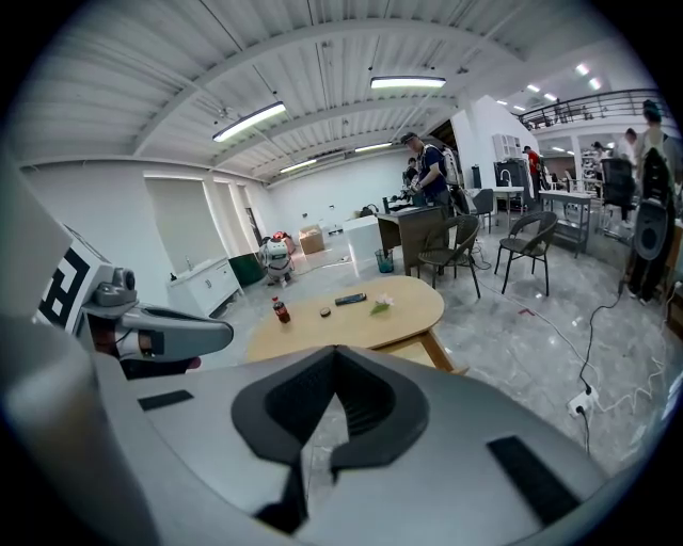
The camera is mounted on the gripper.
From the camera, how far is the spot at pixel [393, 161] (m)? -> Roughly 4.65m.
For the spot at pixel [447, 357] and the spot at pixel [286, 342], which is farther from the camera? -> The spot at pixel [286, 342], it's more distant.
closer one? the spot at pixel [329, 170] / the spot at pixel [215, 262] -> The spot at pixel [215, 262], by the look of it.
